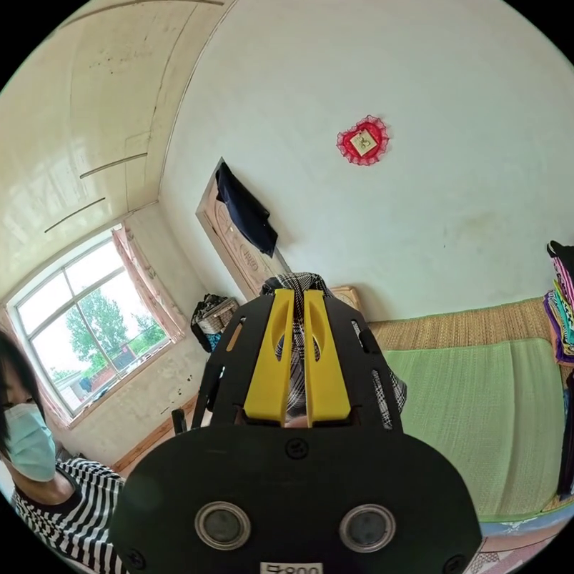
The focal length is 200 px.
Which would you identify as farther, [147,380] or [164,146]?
[147,380]

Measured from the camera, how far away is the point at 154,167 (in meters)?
2.812

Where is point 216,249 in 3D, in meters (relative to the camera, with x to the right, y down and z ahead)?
(-1.173, -0.633, 3.202)

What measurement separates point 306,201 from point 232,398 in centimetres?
180.3

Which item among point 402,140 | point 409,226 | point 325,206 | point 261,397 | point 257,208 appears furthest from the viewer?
point 257,208

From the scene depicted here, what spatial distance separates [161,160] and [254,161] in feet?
7.830

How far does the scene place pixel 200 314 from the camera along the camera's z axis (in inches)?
140.23

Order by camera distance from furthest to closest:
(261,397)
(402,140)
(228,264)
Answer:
(228,264) > (402,140) > (261,397)

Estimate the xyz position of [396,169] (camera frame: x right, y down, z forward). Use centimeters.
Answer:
(71.3, -79.3, 107.3)

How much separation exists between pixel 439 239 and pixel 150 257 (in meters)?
4.756

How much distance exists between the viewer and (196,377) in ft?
12.434

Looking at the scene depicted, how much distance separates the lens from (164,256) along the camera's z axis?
12.769 ft

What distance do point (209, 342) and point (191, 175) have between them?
287.0cm

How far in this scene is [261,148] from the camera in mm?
1639

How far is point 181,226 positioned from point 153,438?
448.6 cm

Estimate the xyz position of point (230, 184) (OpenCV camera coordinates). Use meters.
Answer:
(-0.646, -1.150, 2.051)

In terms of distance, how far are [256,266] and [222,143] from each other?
5.473 feet

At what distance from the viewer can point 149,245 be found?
3.720 m

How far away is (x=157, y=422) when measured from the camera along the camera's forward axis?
122.36 inches

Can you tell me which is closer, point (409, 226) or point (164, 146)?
point (409, 226)

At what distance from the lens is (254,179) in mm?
1910

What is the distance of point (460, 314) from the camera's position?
119.8 cm

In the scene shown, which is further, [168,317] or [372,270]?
[168,317]
